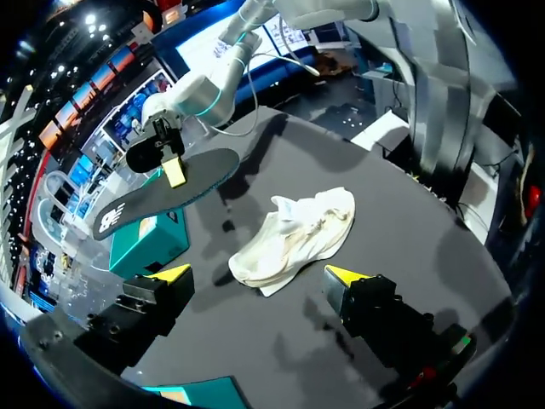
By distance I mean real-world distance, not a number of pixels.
For the log: distance between the point at (286, 147) and the point at (324, 181)?

22.1cm

What's the distance to the point at (196, 309) from the camera position?

37.9cm

Is the point at (324, 181) nearer to the point the photo was taken from than the point at (125, 128)? True or false?

true

what is distance of the point at (157, 73) to the camera

393.5cm

Say how far the point at (196, 309) is from the point at (247, 94).

264.7cm

The point at (157, 73) and the point at (165, 262): distance?

644.8cm

So which is further, the point at (165, 262) or the point at (286, 147)?

the point at (286, 147)

